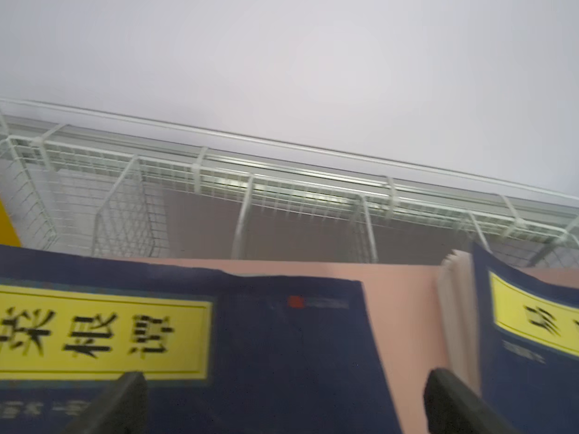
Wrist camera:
To reach the yellow label at [17, 333], the hand has to go left.
The yellow label at [17, 333] lies ahead of the gripper tips, along the gripper axis, by 2.4 cm.
